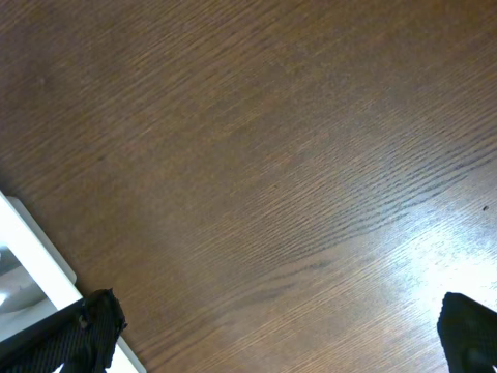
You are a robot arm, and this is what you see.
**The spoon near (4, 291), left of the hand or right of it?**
left

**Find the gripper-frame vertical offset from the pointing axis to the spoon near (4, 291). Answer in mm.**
104 mm down

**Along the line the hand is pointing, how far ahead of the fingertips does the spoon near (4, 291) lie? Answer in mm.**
about 119 mm

